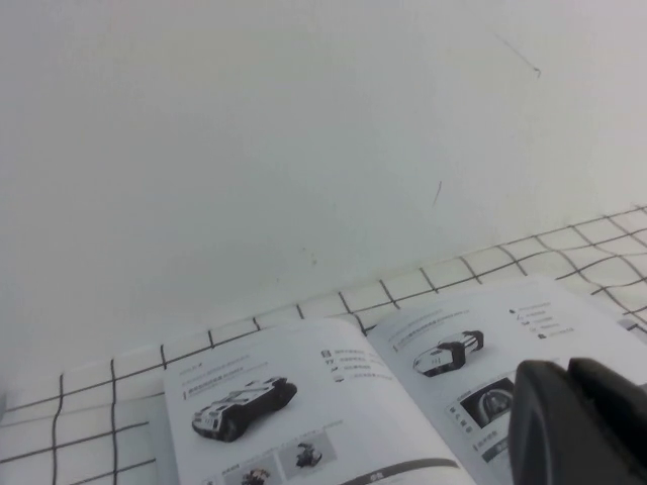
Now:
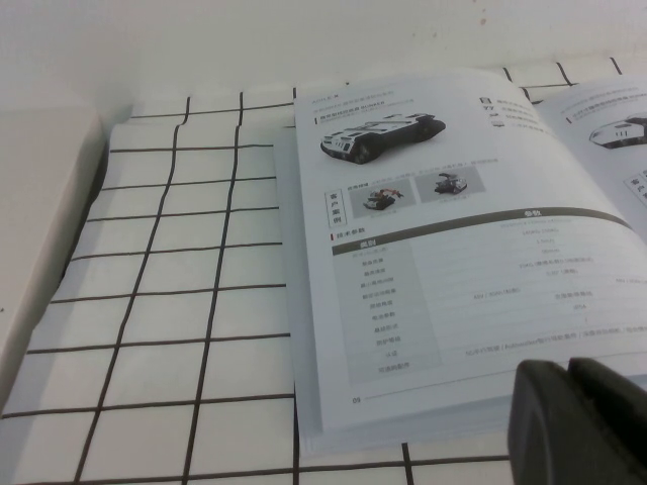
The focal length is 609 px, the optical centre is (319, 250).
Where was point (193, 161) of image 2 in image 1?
[74, 457]
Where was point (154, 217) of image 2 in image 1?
out of view
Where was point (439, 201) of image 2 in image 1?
[301, 476]
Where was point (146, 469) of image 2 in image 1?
out of view
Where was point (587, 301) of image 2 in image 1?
out of view
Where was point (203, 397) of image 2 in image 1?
out of view
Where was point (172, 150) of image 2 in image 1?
[52, 448]
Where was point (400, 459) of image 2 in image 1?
out of view
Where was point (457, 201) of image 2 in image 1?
[316, 474]
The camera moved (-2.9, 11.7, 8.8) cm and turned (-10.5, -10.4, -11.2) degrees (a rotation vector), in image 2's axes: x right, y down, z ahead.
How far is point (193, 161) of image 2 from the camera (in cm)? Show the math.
Match in image 1: (74, 457)
Lens distortion: small
Without the rotation = (74, 457) rotated by (10.5, 10.4, 11.2) degrees = (180, 295)
Parallax in y = 295 - 161 = 134 px
Pixels from centre = 295 - 250 = 45 px
Depth = (focal length * move down - pixels from centre * move ahead) / parallax = (609 * 11.7 - 45 * 8.8) / 134 = (7125.3 - 396) / 134 = 6729.3 / 134 = 50.2 cm
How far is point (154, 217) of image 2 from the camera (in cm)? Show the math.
Match in image 1: out of view, so can't triangulate
Estimated depth ~ 45.3 cm
